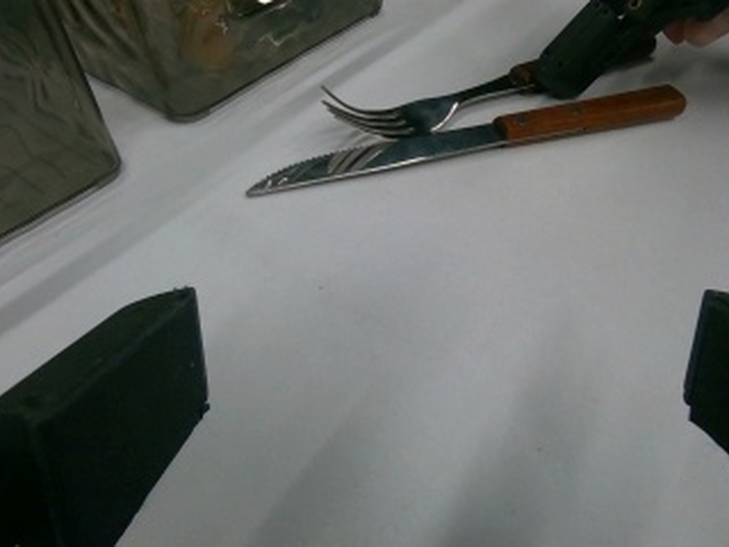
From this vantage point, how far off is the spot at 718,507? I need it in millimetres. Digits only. 124
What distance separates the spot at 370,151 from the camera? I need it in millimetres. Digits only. 205
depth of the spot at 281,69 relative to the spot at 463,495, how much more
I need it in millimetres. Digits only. 119
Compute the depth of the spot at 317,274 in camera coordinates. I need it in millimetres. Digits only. 170
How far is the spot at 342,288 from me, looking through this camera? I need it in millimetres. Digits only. 166
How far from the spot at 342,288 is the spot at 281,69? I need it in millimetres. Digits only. 135
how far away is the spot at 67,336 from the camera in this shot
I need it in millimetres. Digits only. 153
